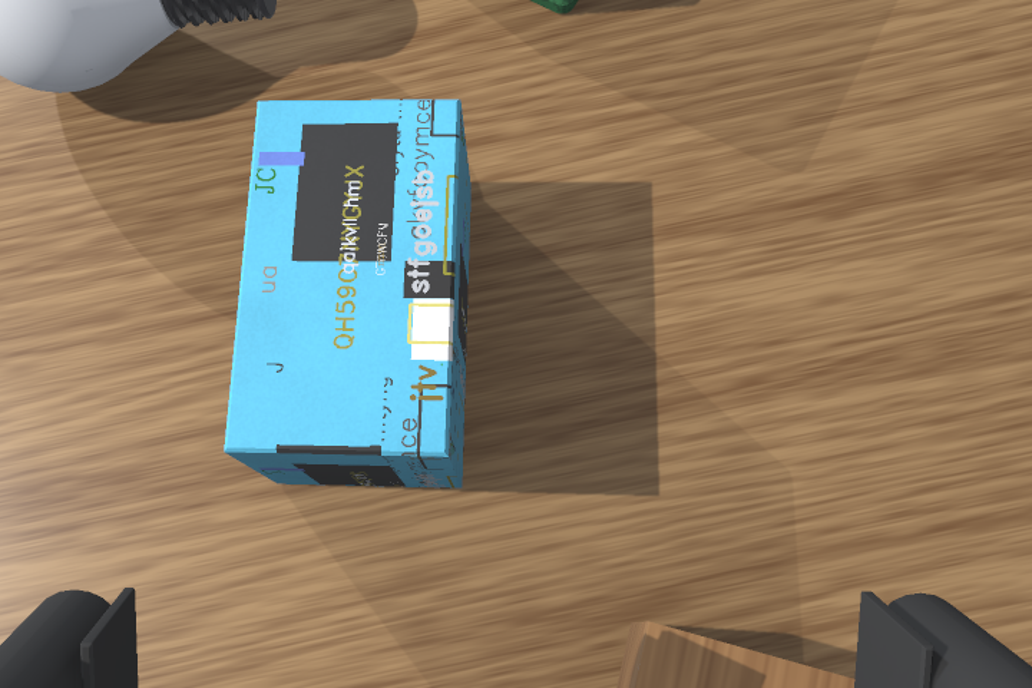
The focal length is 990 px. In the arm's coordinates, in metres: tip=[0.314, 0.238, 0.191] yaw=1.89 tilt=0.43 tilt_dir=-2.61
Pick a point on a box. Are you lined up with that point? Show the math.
Box: at (354, 295)
Spot straight below the gripper: (509, 646)
Error right in the image ≈ -0.031 m
Error up in the image ≈ 0.071 m
Image right, in the arm's axes = (cos(yaw), sin(yaw)) = (cos(1.89), sin(1.89)) = (-0.314, 0.949)
Image up, in the arm's axes = (-sin(yaw), cos(yaw)) = (-0.949, -0.314)
Move = error right × image right + error up × image up = -0.031 × (-0.314, 0.949) + 0.071 × (-0.949, -0.314) = (-0.058, -0.052) m
Goal = tip + move = (0.314, 0.238) + (-0.058, -0.052) = (0.256, 0.186) m
Distance to move = √((-0.058)² + (-0.052)²) = 0.078 m
Lined up (within 0.02 m)? 0.078 ≥ 0.02, so no
